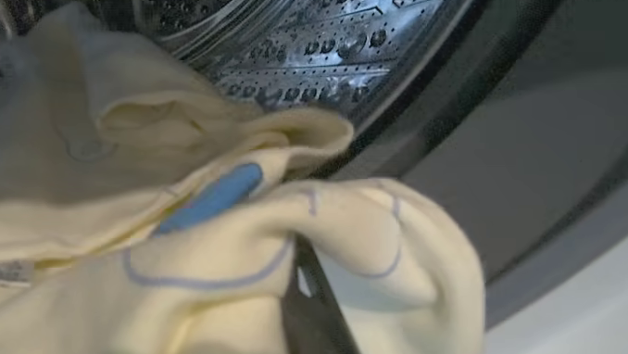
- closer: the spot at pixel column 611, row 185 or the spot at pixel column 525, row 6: The spot at pixel column 611, row 185.
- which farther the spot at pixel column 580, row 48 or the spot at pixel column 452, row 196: The spot at pixel column 452, row 196.
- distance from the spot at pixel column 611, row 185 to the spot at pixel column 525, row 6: 6.4 cm.
